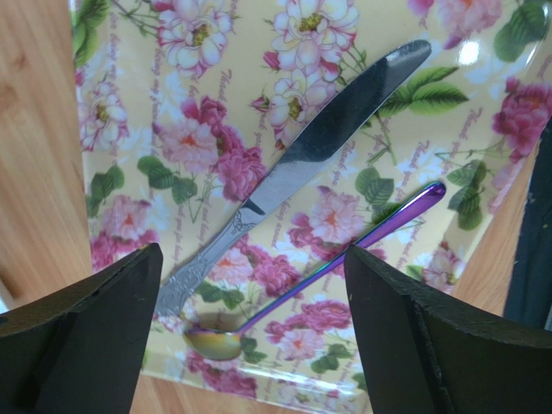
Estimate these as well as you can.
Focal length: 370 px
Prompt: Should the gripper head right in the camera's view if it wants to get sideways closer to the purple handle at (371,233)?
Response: yes

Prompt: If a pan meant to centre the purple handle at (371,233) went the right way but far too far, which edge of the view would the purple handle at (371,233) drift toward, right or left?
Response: left

